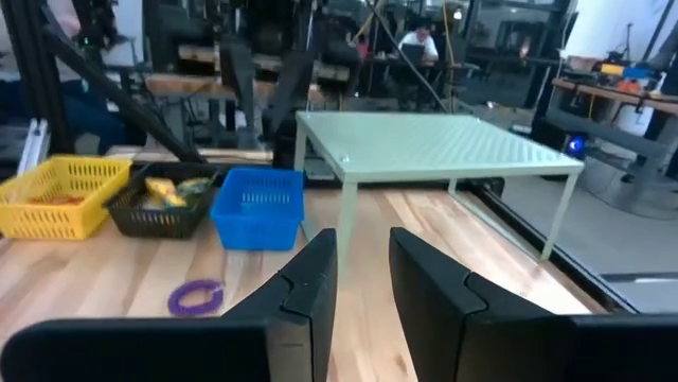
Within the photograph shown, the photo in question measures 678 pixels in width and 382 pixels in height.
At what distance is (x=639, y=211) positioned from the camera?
270.6 centimetres

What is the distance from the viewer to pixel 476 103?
4.187 m

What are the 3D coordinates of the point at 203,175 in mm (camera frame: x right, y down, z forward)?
(-214, -20, 551)

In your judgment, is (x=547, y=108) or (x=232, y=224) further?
(x=547, y=108)

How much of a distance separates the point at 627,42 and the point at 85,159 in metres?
4.433

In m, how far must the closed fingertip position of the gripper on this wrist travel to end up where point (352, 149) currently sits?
0.286

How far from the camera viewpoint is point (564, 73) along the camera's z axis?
3.398 metres

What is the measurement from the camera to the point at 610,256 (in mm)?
2099

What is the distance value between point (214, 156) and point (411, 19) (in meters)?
3.816

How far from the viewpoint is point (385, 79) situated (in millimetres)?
3727

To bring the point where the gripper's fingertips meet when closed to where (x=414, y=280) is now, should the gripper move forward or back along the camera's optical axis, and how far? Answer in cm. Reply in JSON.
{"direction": "back", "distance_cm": 2.5}

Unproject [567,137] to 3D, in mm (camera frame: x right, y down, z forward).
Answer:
(2012, -446, 2999)

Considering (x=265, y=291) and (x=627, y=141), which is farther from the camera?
(x=627, y=141)

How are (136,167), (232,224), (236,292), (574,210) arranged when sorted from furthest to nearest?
(574,210) > (136,167) > (232,224) > (236,292)

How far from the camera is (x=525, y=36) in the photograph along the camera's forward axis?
386.9 centimetres

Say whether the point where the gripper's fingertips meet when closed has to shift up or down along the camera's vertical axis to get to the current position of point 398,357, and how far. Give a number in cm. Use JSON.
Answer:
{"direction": "down", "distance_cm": 14.1}

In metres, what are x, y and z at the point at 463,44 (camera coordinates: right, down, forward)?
(1.472, -1.687, 4.019)

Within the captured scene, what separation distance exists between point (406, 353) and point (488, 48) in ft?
14.553

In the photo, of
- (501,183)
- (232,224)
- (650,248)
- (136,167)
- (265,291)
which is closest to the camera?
(265,291)

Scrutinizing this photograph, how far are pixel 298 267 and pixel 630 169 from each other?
359.9cm

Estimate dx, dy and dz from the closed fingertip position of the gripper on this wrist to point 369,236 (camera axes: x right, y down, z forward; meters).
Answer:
(0.036, 0.052, 0.400)

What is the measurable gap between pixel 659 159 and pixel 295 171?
3.203 metres

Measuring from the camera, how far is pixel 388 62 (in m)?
3.625

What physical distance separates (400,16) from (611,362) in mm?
4329

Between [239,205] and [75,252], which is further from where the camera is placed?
[239,205]

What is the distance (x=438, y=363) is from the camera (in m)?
0.072

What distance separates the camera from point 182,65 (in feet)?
1.117
